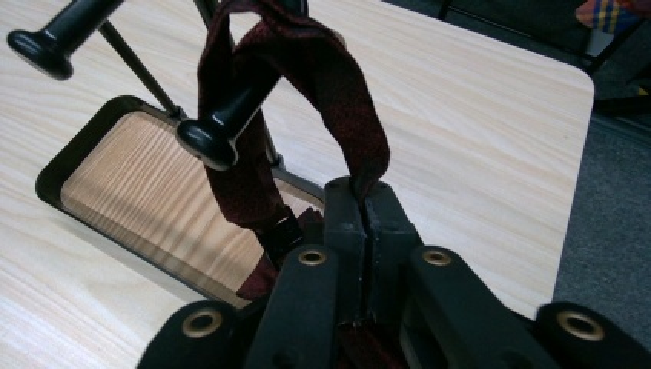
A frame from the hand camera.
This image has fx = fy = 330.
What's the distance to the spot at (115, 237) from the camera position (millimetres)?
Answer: It's roughly 222 millimetres from the lens.
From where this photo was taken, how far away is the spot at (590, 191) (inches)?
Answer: The camera is 37.8 inches from the spot at (590, 191).
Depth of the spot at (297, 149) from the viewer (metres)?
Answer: 0.281 metres from the camera.
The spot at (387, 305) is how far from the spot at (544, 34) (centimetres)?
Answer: Roughly 143.4 centimetres.
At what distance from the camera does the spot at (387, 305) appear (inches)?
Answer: 3.2 inches, roughly.
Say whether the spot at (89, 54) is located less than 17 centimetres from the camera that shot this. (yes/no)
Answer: No
